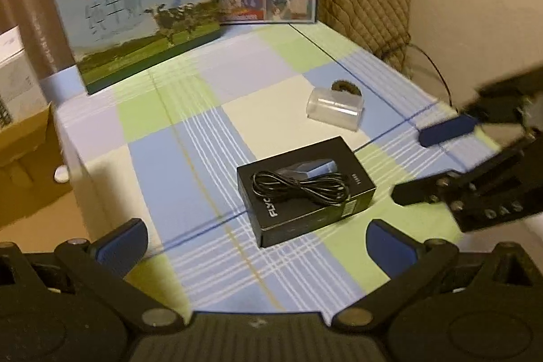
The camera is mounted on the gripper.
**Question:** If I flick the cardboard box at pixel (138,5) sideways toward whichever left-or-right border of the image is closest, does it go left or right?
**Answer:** Left.

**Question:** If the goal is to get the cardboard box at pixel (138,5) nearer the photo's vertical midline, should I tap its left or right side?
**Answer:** Left.

